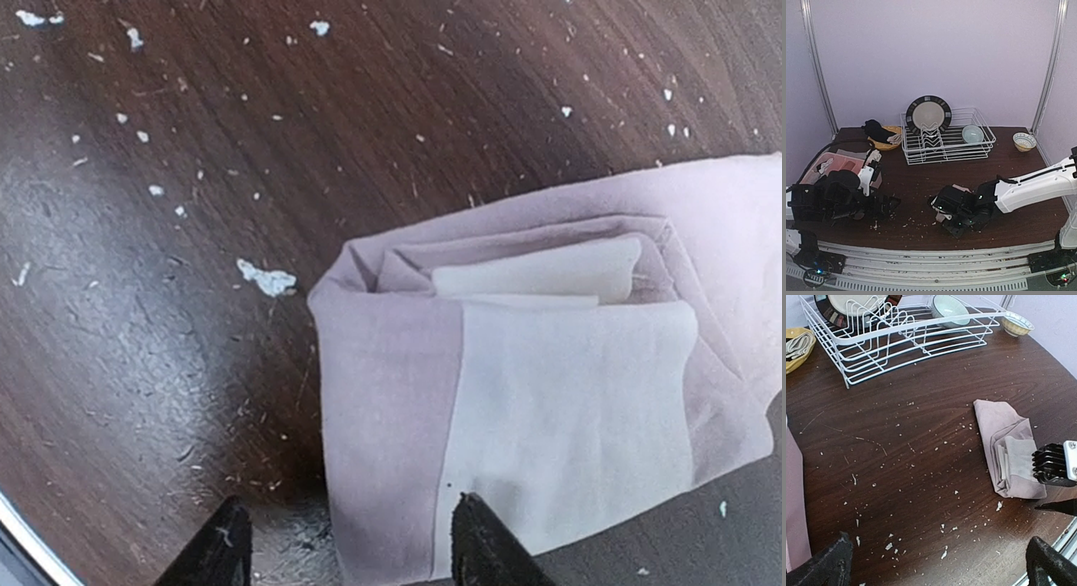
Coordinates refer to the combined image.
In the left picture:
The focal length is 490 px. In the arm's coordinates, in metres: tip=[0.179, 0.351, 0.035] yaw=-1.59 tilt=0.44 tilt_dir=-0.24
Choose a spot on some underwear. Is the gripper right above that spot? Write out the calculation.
Underwear: pixel (553, 378)
Spot straight below the gripper: (348, 499)
Offset right in the image: about 0.047 m
Offset up in the image: about 0.027 m
Image right, in the arm's axes = (cos(yaw), sin(yaw)) = (cos(-1.59), sin(-1.59)) = (-0.019, -1.000)
Image up, in the arm's axes = (-sin(yaw), cos(yaw)) = (1.000, -0.019)
Move = offset right * image right + offset up * image up = 0.047 * (-0.019, -1.000) + 0.027 * (1.000, -0.019) = (0.026, -0.048) m
Target = tip + move = (0.179, 0.351) + (0.026, -0.048) = (0.205, 0.303) m
Length of the move = sqrt(0.026^2 + (-0.048)^2) = 0.055 m
Lined up (within 0.02 m)? 0.055 >= 0.02, so no
